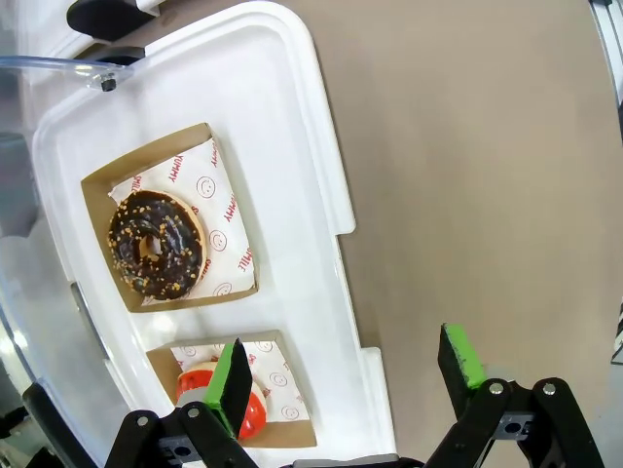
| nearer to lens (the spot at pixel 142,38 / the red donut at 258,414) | The spot at pixel 142,38 |
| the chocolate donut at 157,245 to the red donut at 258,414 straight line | 7.4 inches |
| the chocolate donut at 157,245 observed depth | 11.3 inches |
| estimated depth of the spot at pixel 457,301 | 10.8 inches |
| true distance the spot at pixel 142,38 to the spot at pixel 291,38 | 5.8 inches |
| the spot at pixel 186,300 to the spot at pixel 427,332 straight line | 8.4 inches |
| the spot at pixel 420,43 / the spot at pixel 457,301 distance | 8.1 inches |
